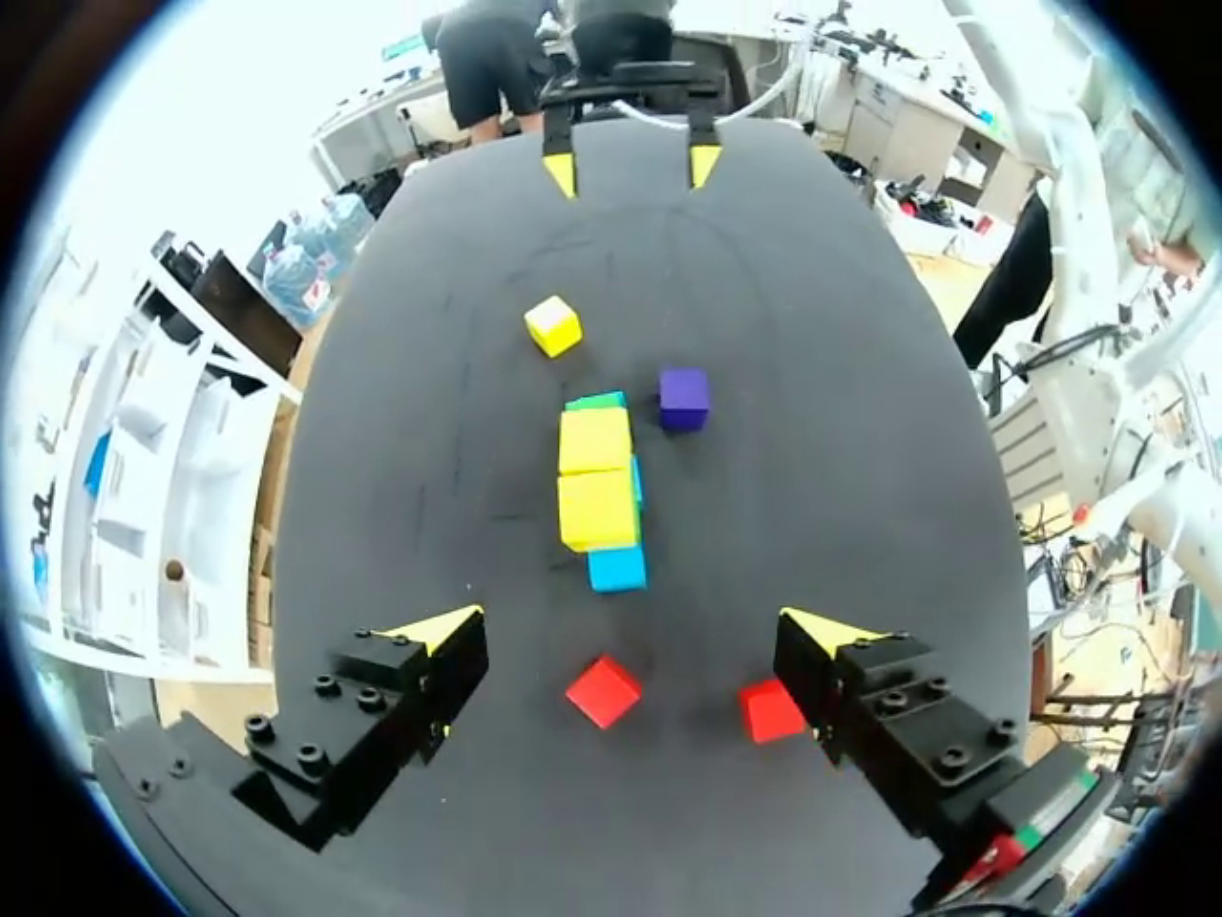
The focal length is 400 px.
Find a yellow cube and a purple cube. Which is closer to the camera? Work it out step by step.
Yellow cube: at (554, 323), depth ≈ 28.4 cm
Purple cube: at (684, 386), depth ≈ 25.8 cm
Compare the depths: 25.8 < 28.4
Closer to the camera: purple cube
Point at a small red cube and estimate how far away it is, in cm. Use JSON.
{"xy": [604, 692], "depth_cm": 19.8}
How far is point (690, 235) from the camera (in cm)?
35.4
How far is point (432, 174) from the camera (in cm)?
47.3
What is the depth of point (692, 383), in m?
0.26
